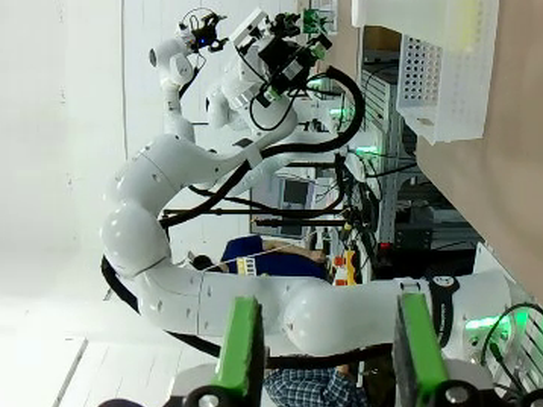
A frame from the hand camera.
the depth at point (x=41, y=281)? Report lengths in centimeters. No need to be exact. 463 centimeters
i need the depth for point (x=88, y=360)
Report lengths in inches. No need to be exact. 149 inches
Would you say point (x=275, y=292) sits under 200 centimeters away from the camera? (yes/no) yes
